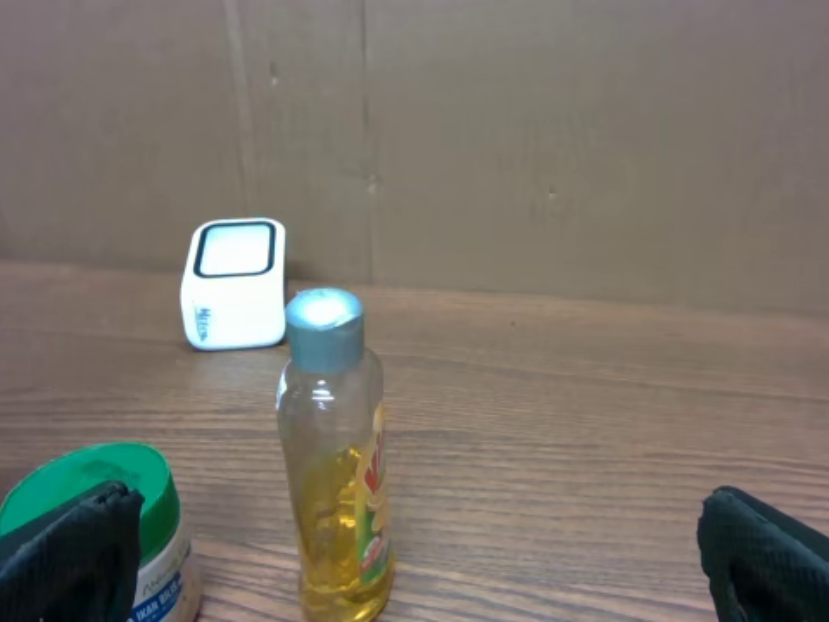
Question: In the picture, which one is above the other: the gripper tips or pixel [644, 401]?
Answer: Pixel [644, 401].

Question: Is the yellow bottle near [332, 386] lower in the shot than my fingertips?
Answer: No.

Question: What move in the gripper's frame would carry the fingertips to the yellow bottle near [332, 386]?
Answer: 0.041 m left, 0.051 m down, 0.120 m forward.

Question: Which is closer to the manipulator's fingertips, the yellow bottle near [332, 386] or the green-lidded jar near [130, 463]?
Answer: The yellow bottle.

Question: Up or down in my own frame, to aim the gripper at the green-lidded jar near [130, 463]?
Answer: Down.

